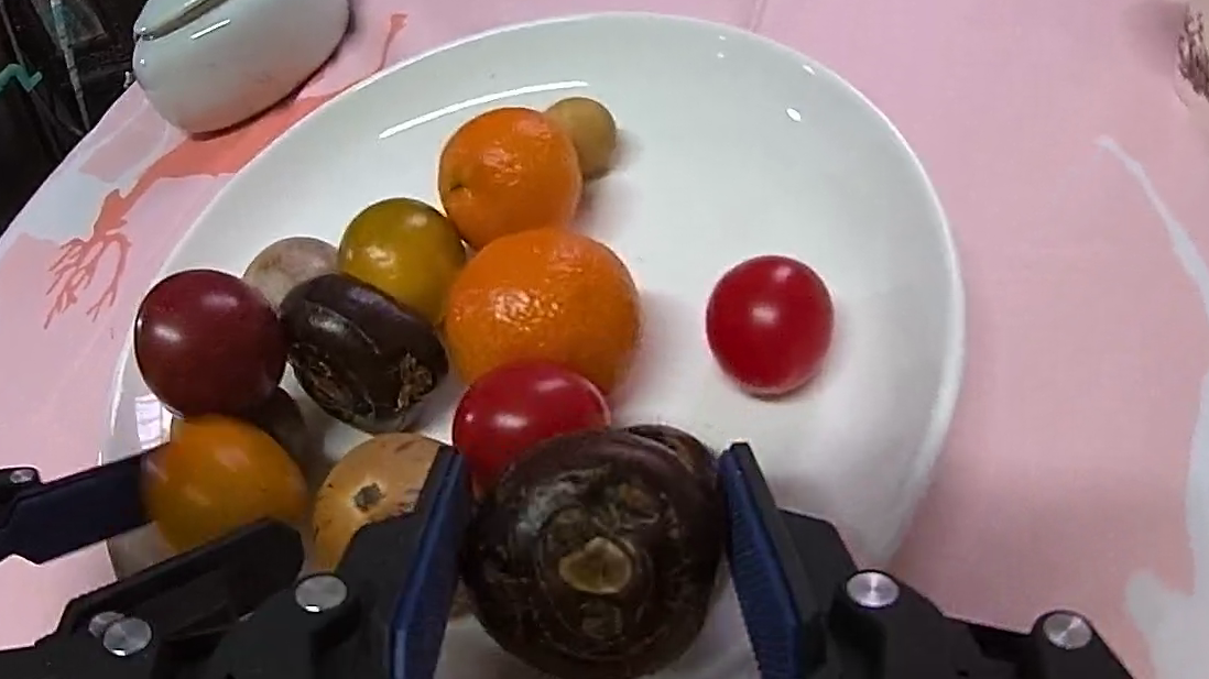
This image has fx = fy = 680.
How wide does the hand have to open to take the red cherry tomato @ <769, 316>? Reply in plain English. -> Edge to edge, the red cherry tomato @ <769, 316> spans 29mm.
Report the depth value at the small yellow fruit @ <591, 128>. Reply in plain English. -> The small yellow fruit @ <591, 128> appears at a camera distance of 216mm.
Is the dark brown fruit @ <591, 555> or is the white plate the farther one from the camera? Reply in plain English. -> Between the dark brown fruit @ <591, 555> and the white plate, the greater distance from the camera belongs to the white plate.
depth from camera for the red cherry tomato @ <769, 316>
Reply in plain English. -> From the lens, the red cherry tomato @ <769, 316> is about 148mm away.
